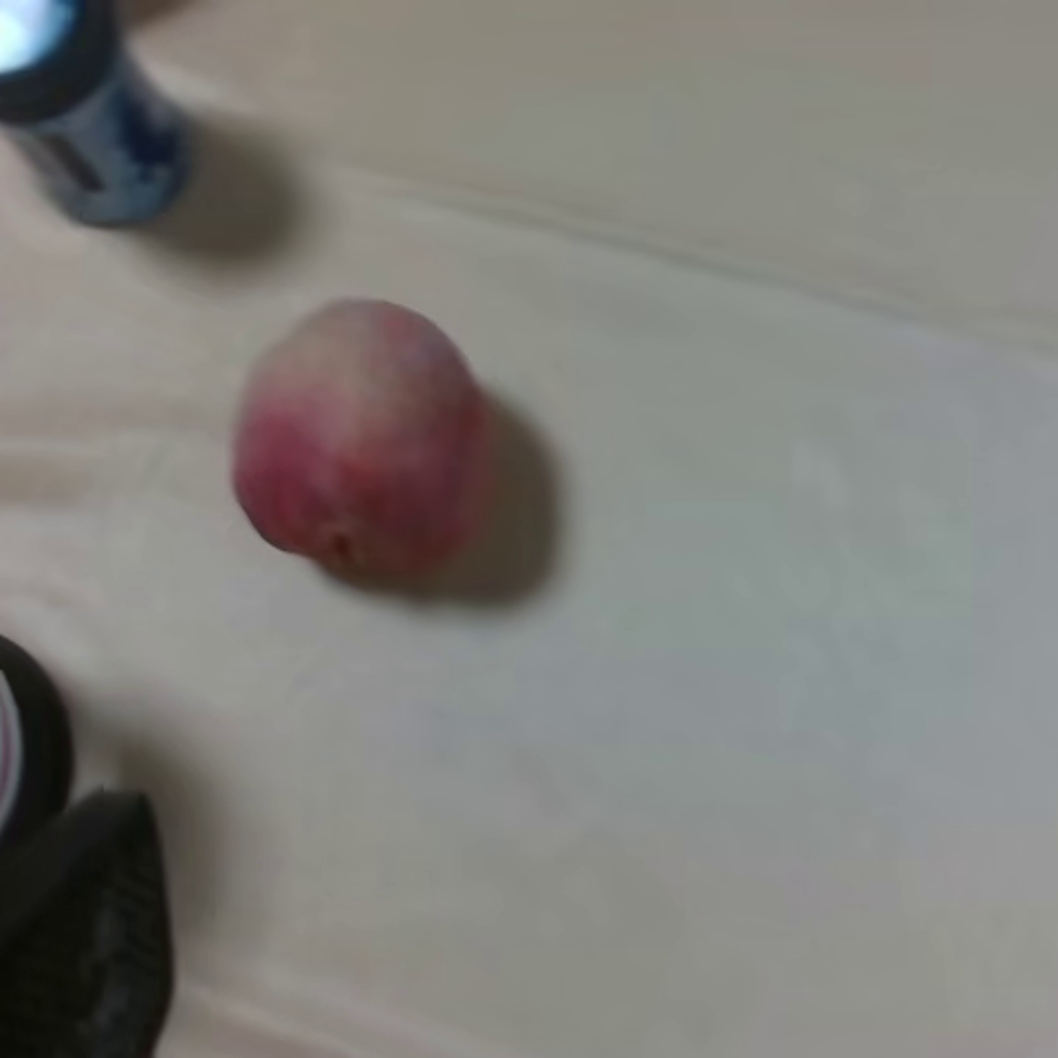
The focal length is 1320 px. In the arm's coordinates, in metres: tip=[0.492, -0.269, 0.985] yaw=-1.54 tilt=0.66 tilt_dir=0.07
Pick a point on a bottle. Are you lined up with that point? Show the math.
Bottle: at (58, 102)
Spot straight below the gripper: (679, 890)
Error right in the picture ≈ -0.155 m
Error up in the picture ≈ 0.197 m
Picture right, in the arm's axes = (cos(yaw), sin(yaw)) = (cos(-1.54), sin(-1.54)) = (0.031, -1.000)
Picture up, in the arm's axes = (-sin(yaw), cos(yaw)) = (1.000, 0.031)
Move = error right × picture right + error up × picture up = -0.155 × (0.031, -1.000) + 0.197 × (1.000, 0.031) = (0.192, 0.161) m
New position = tip + move = (0.492, -0.269) + (0.192, 0.161) = (0.684, -0.108) m
Distance to move = √(0.192² + 0.161²) = 0.251 m
Lined up (within 0.02 m)? 0.251 ≥ 0.02, so no
